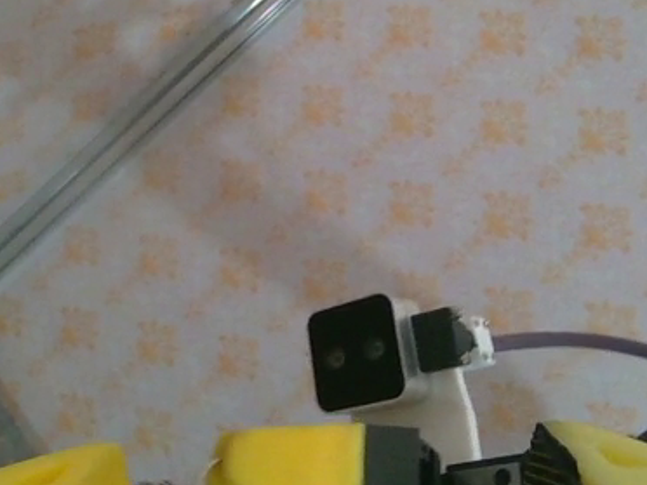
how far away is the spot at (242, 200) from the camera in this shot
74 cm
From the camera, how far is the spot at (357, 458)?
19 cm
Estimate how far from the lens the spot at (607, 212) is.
66 cm
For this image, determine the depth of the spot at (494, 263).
68 cm
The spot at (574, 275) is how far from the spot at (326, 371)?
46 cm
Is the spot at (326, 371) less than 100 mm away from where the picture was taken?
No
